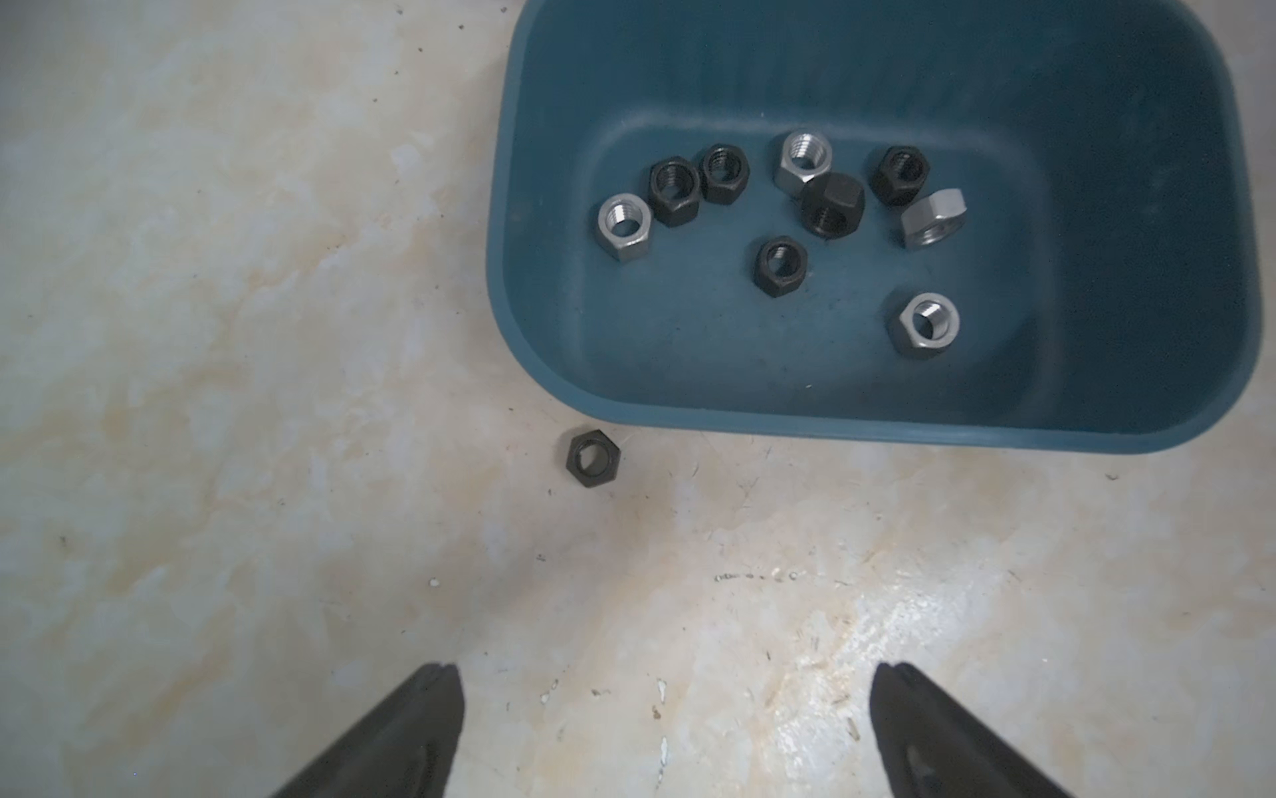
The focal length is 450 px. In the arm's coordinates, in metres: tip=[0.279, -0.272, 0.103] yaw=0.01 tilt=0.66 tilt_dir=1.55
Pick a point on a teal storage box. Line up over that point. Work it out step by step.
Teal storage box: at (1104, 277)
Going straight down, the gripper lands at: (647, 594)
Gap right in the image ≈ 0.185 m
Gap up in the image ≈ 0.118 m
Image right, in the arm's axes = (cos(yaw), sin(yaw)) = (cos(0.01), sin(0.01)) = (1.000, 0.010)
Image up, in the arm's axes = (-sin(yaw), cos(yaw)) = (-0.010, 1.000)
Move = gap right × image right + gap up × image up = 0.185 × (1.000, 0.010) + 0.118 × (-0.010, 1.000) = (0.184, 0.120) m
New position = tip + move = (0.279, -0.272) + (0.184, 0.120) = (0.463, -0.152) m
Distance to move = √(0.184² + 0.120²) = 0.220 m
Lined up to begin with (within 0.02 m)? 0.220 ≥ 0.02, so no
